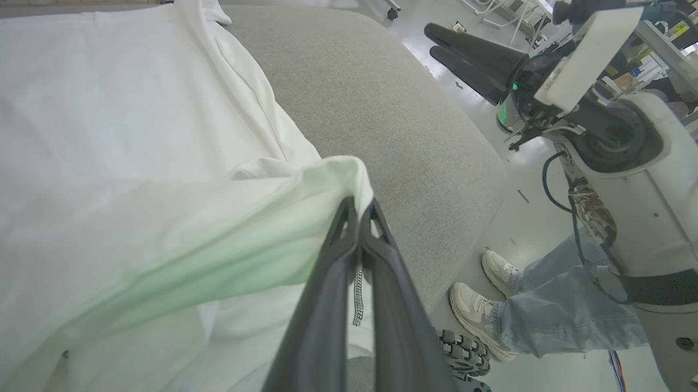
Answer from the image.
- Along the viewing direction, how far away is the point at [166, 181]?
- 22.2 cm
- What's the z-distance of the point at [146, 191] from the camera?
- 21.0 cm
- What distance separates the point at [140, 302] from the camera?
- 17.4 cm
- i need the depth for the point at [146, 110]
- 25.6 cm
